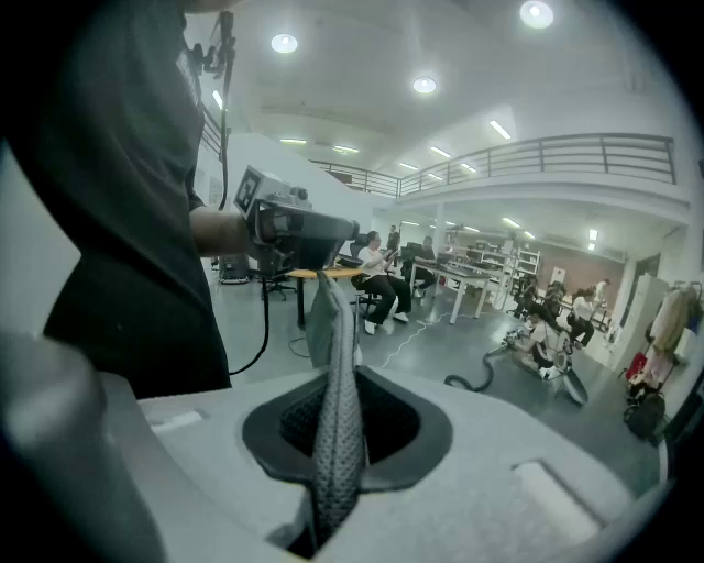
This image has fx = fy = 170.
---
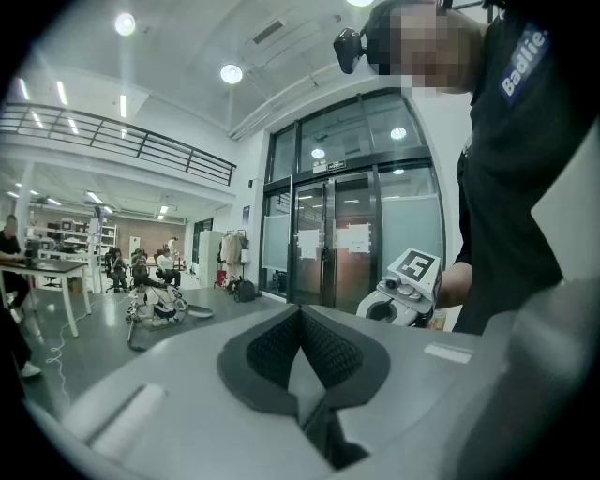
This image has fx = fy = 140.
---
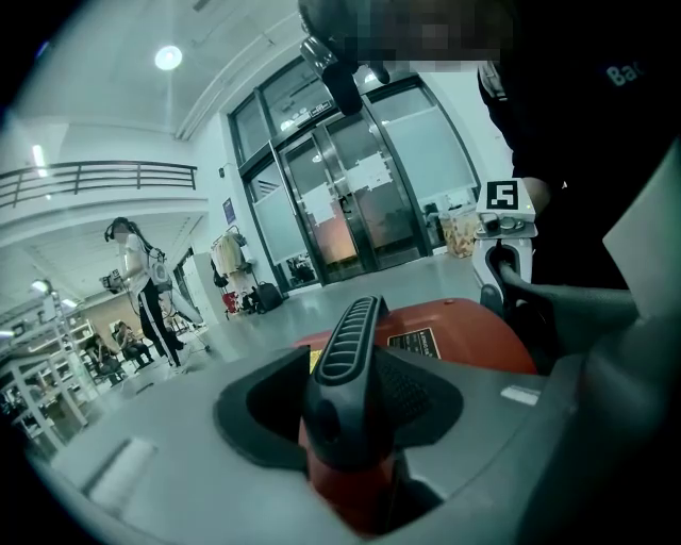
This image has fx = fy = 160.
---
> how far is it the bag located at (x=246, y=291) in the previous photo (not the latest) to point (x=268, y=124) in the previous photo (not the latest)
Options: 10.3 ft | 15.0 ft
15.0 ft
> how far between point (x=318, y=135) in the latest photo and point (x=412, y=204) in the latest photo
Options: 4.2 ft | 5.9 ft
5.9 ft
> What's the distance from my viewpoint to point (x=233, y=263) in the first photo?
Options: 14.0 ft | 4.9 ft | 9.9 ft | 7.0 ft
9.9 ft
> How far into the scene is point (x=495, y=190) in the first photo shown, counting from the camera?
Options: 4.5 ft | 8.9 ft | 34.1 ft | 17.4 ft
8.9 ft
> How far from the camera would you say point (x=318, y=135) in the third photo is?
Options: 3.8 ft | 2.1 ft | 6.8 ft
6.8 ft
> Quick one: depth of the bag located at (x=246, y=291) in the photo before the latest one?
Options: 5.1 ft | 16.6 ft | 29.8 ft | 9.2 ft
9.2 ft
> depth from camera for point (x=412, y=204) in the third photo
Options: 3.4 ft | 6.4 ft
6.4 ft
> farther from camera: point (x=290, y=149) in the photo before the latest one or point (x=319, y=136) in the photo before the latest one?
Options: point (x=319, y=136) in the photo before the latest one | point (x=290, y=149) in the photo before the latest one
point (x=290, y=149) in the photo before the latest one
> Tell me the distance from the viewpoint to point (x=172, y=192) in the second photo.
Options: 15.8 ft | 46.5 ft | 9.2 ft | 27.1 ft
9.2 ft
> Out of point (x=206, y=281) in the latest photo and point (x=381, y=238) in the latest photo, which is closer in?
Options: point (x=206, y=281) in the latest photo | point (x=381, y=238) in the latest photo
point (x=381, y=238) in the latest photo
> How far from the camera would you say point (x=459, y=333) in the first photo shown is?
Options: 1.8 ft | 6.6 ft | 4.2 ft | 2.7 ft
6.6 ft
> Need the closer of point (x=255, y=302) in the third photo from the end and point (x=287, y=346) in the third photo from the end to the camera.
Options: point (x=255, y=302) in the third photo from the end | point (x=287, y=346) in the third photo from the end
point (x=287, y=346) in the third photo from the end
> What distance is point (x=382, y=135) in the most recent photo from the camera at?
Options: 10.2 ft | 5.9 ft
5.9 ft
